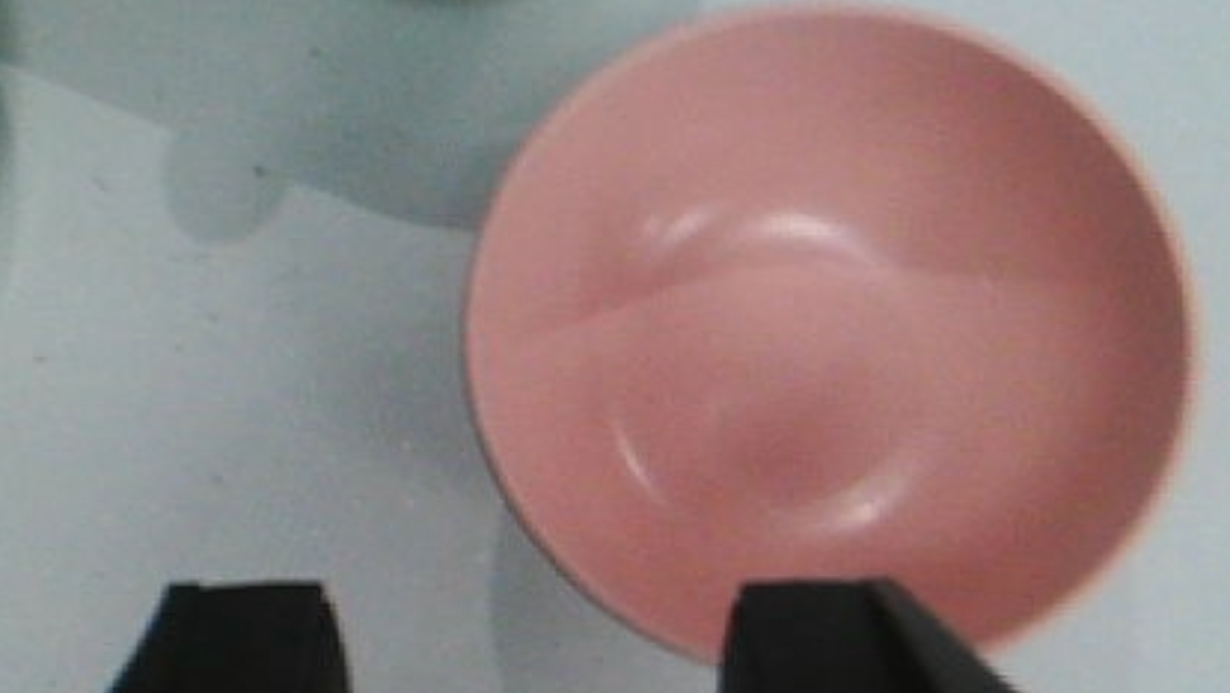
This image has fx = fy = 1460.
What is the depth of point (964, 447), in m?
0.311
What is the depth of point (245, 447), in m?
0.332
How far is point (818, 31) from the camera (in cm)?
29.4
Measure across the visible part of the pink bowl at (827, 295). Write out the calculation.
Real size ≈ 13.4 cm
Edge pixels: (466, 351), (1187, 304)
Apparent size = √((1187 − 466)² + (351 − 304)²) = 723 px
